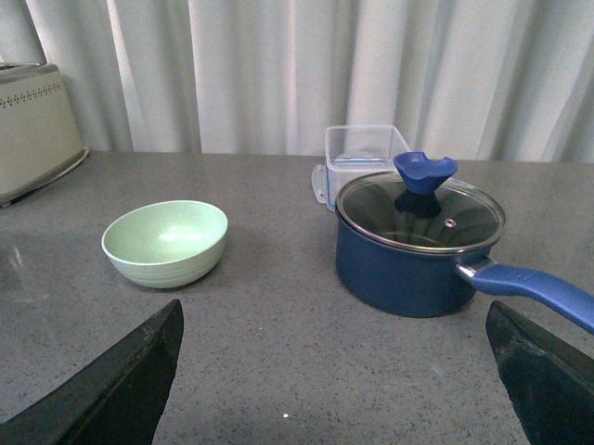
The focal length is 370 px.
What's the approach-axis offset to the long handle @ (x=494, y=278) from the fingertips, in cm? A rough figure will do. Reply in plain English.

The long handle @ (x=494, y=278) is 16 cm ahead.

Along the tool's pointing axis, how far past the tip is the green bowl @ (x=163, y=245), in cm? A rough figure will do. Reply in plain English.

About 31 cm.

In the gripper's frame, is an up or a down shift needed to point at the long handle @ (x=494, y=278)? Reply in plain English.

You'd move down.

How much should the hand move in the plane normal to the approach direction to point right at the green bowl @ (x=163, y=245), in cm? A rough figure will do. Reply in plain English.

Move the gripper 18 cm to the left and 18 cm down.

